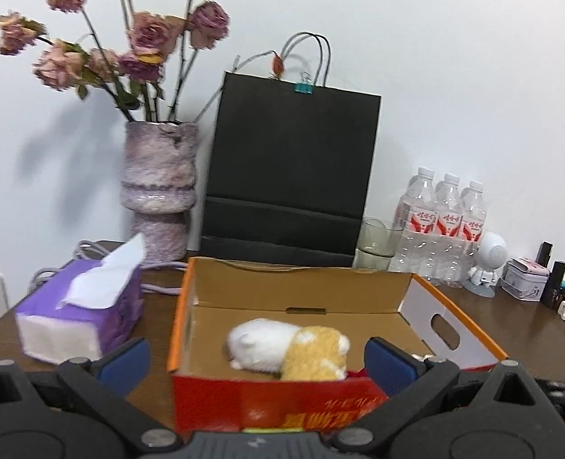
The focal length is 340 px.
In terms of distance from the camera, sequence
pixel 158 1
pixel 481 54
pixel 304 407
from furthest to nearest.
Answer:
pixel 481 54 → pixel 158 1 → pixel 304 407

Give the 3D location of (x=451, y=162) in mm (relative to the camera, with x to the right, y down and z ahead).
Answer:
(351, -144, 627)

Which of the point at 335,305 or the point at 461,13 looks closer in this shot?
the point at 335,305

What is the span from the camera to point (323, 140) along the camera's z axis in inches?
19.90

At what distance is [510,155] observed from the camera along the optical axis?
625 millimetres

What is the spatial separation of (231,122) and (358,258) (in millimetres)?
334

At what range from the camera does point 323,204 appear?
52.5 centimetres

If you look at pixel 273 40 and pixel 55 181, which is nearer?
pixel 273 40

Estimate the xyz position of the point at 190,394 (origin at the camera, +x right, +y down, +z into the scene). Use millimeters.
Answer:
(-64, 116, 211)

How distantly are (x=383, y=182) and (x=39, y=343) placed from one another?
2.011 feet

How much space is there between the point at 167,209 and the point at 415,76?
0.52 meters

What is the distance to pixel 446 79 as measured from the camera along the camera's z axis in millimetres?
579

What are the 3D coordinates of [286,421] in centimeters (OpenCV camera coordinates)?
(0.5, 15.0, 23.4)

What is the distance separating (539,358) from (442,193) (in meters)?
0.36

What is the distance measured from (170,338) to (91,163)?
1.459 feet

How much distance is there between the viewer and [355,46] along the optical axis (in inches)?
22.05

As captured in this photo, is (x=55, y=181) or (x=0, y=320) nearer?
(x=0, y=320)

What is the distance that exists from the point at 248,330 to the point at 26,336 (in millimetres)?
230

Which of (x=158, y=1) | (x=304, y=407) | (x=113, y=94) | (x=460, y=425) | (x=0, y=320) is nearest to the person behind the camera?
(x=460, y=425)

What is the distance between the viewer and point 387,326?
1.498 ft

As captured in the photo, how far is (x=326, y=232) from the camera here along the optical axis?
1.753 feet

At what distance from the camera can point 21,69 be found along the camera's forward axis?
20.73 inches

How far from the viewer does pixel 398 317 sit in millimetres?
484
